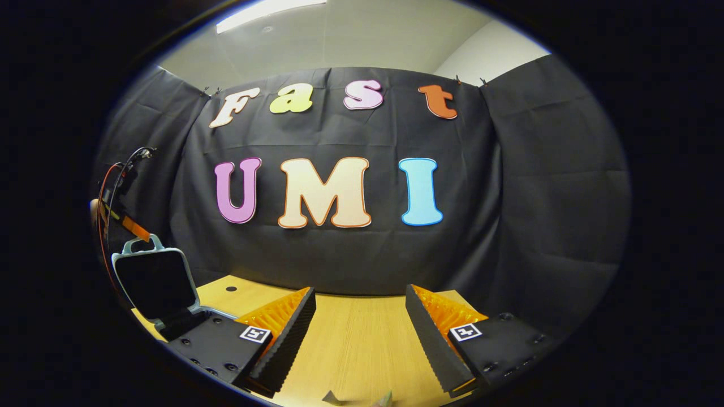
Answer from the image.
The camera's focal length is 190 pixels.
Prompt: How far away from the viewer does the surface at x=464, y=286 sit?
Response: 68.0 cm

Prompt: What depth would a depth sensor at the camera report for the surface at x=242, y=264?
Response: 65.1 cm

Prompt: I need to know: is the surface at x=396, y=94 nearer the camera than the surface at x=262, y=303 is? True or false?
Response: false

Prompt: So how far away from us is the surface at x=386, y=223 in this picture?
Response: 66.3 cm

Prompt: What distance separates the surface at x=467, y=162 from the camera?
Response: 67.5 cm

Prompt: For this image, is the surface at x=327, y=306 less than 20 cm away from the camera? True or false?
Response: false

